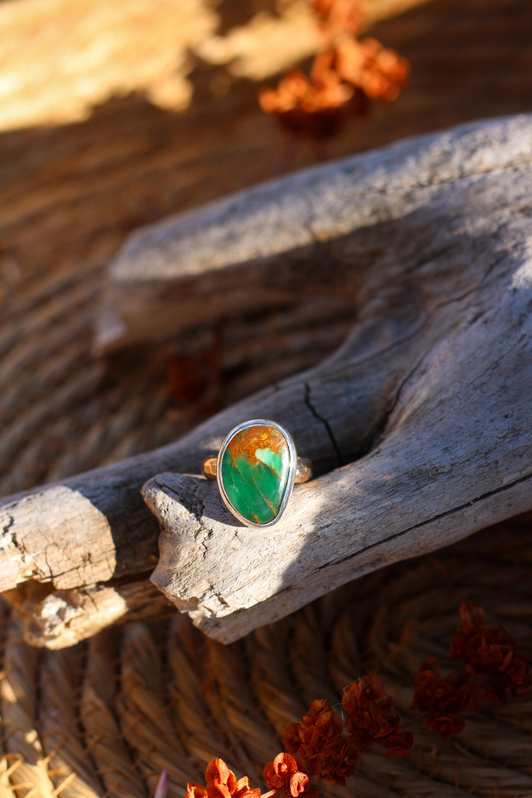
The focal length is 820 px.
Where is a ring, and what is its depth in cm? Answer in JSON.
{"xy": [257, 471], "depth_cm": 13.3}
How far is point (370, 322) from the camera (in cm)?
16.6
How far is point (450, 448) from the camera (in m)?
0.13
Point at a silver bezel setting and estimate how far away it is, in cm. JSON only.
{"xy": [289, 475], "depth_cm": 13.3}
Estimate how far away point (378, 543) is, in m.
0.13
